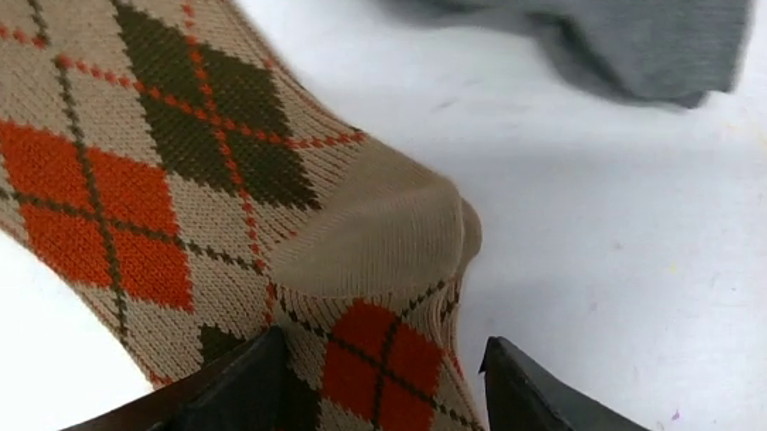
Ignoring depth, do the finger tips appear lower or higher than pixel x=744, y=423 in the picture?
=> higher
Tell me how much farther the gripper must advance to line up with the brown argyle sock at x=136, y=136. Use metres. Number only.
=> 0.030
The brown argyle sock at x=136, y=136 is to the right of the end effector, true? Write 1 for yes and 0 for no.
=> 0
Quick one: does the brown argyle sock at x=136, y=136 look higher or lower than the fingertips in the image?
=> higher
